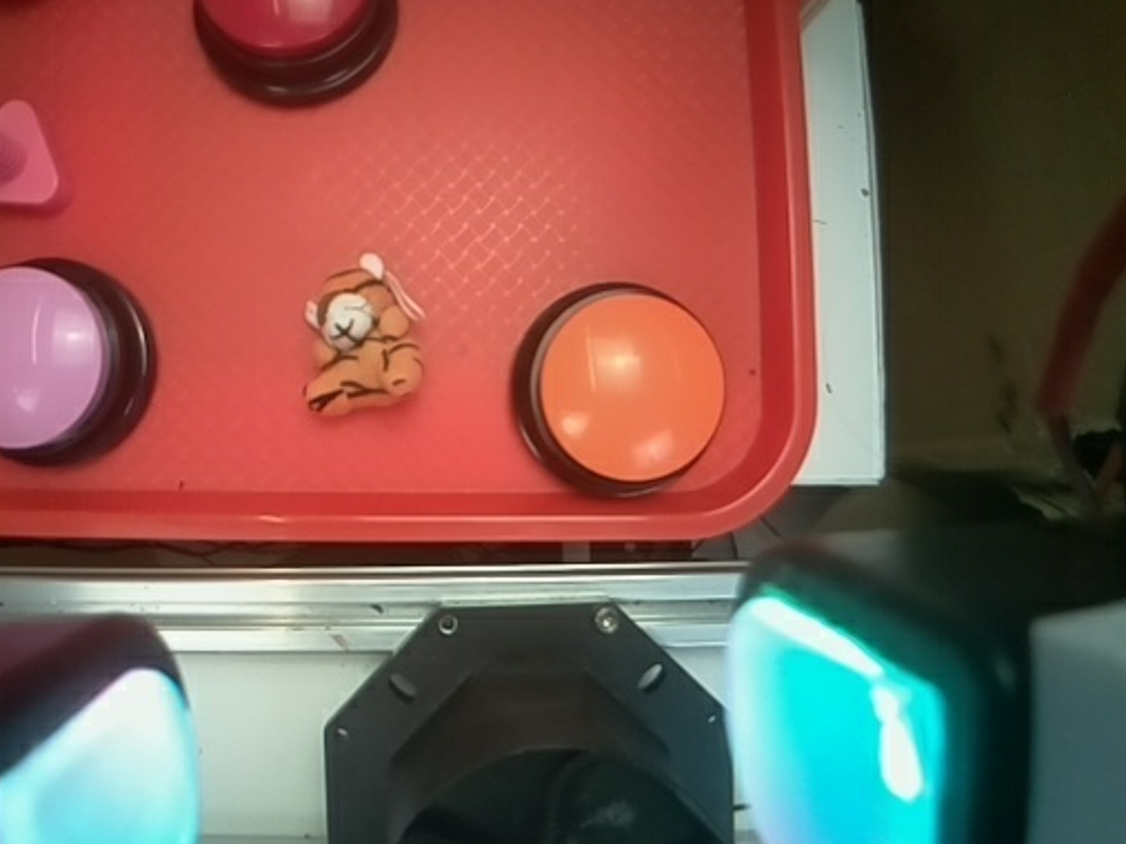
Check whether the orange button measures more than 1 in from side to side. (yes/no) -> yes
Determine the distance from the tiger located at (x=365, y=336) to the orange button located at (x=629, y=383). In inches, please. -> 4.0 in
